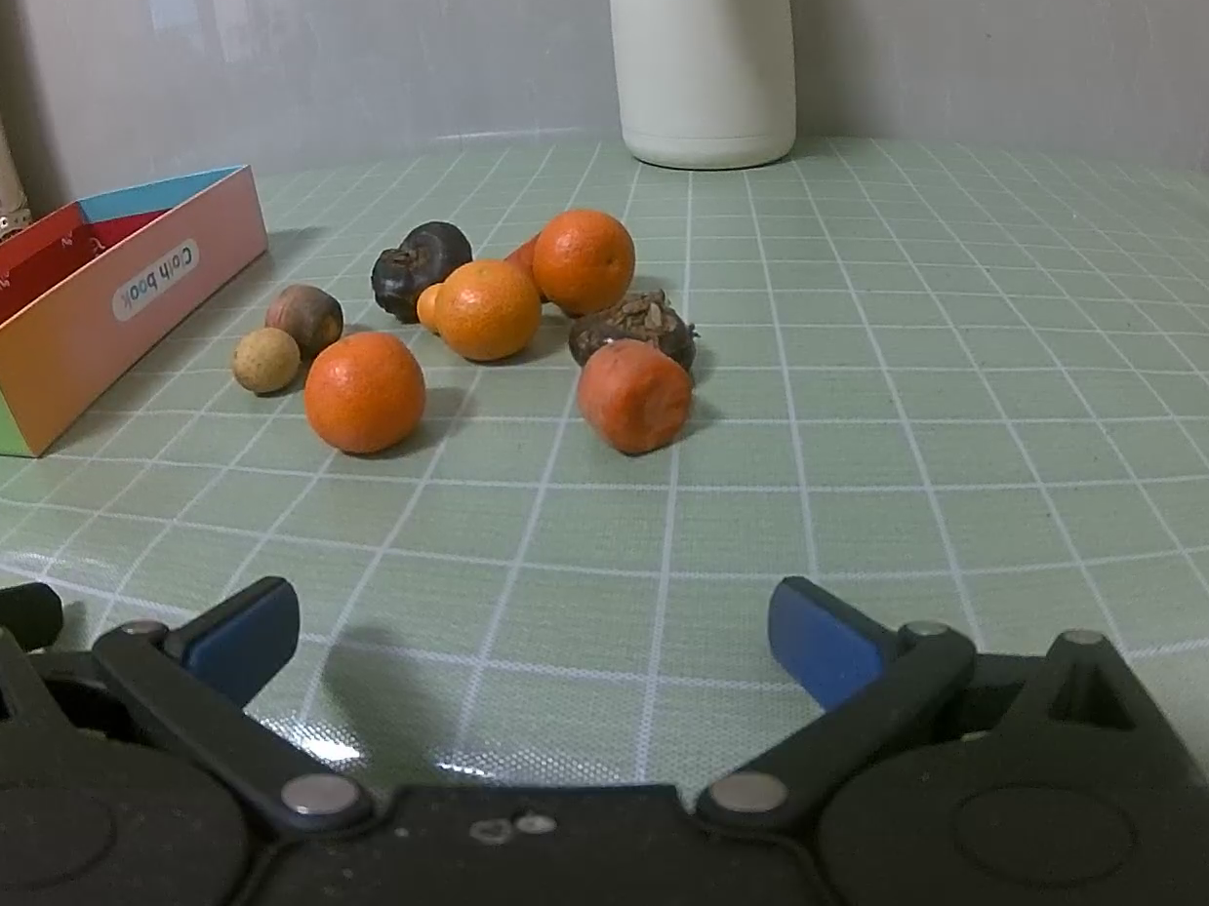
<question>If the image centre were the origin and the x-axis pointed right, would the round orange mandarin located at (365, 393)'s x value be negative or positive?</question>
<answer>negative</answer>
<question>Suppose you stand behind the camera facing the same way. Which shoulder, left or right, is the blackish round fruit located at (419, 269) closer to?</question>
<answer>left</answer>
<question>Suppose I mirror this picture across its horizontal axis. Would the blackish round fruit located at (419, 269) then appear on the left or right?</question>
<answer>left</answer>
